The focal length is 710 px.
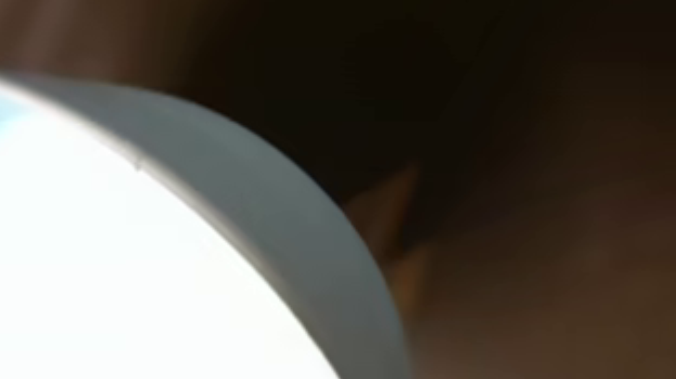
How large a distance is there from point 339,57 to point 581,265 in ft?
0.297

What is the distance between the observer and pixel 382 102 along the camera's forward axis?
198 millimetres

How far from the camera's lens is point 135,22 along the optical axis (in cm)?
20.7

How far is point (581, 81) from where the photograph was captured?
191mm

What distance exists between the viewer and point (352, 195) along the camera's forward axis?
7.89 inches

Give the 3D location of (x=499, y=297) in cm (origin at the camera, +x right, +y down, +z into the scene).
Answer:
(4.7, 3.1, 19.9)

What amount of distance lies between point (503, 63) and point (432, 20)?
2.3 cm

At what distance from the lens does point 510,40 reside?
193 mm

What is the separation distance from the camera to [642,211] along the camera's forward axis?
0.193 metres

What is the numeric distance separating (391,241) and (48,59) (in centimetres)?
11.1

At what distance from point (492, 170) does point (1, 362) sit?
12.9 cm

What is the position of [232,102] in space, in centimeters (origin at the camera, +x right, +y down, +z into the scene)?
(-2.9, -2.4, 20.3)

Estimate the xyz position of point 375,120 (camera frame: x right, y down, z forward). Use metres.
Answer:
(0.011, -0.019, 0.199)

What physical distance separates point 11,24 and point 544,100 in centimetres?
15.3

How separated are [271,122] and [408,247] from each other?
0.172ft

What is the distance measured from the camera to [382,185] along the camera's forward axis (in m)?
0.199

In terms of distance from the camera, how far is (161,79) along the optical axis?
20.6 cm

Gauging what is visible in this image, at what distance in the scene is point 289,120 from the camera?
0.202m
